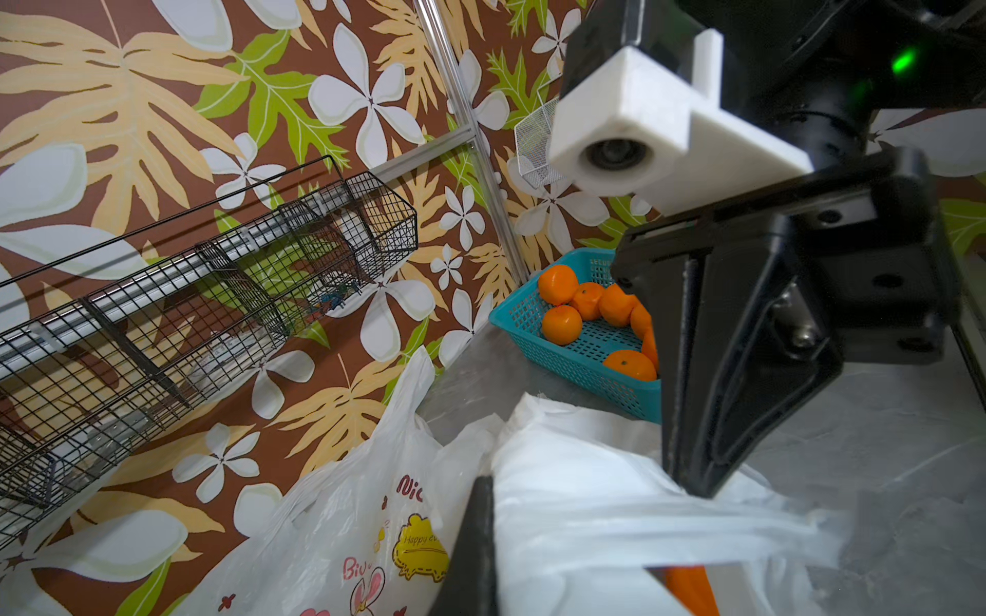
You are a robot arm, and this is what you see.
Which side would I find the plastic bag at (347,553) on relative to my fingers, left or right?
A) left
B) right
A) left
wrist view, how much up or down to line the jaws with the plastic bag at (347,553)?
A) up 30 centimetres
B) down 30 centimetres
B) down 30 centimetres
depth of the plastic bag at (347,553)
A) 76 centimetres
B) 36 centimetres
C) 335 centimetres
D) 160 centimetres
B) 36 centimetres
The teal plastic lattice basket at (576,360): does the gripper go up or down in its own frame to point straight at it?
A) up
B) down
B) down
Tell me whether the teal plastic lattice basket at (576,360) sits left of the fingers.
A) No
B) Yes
A) No
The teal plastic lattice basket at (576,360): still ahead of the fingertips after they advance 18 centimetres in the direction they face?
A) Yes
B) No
A) Yes
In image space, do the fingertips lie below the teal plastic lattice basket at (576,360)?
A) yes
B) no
A) yes
